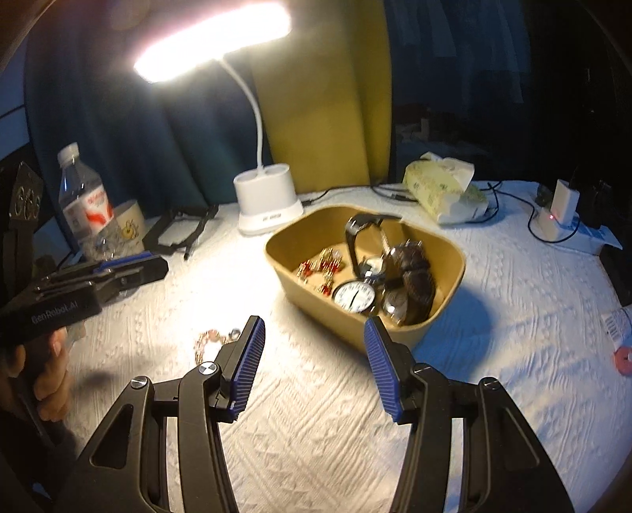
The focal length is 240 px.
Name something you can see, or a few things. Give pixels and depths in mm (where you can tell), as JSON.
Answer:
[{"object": "lit white desk lamp", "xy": [268, 205], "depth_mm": 368}, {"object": "charger", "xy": [557, 213]}, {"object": "mug", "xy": [130, 229], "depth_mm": 339}, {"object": "clear water bottle", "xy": [85, 205]}, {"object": "tan tray", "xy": [418, 336], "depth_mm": 142}, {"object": "pink beaded bracelet", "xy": [207, 338]}]

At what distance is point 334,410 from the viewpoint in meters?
0.14

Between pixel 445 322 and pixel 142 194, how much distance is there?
23.62 inches

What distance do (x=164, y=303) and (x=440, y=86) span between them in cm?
58.3

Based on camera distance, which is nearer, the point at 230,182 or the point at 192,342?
the point at 192,342

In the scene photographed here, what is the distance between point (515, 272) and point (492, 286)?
1.85 inches

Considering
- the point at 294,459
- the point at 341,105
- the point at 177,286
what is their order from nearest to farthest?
the point at 294,459 → the point at 177,286 → the point at 341,105

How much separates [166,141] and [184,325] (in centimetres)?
34.9

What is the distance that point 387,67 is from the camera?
26.5cm

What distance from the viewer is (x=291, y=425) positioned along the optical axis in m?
0.14

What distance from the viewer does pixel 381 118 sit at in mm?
339

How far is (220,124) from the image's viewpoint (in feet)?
1.16

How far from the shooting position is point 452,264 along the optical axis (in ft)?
0.60

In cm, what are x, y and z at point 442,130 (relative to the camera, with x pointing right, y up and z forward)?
(25.6, 26.2, 38.7)

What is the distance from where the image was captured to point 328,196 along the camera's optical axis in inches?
16.51

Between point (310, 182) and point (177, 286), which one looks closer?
point (177, 286)

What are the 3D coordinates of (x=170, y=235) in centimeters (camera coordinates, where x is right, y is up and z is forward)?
(-26.8, 4.7, 39.2)

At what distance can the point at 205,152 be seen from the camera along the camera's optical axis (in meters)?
0.39
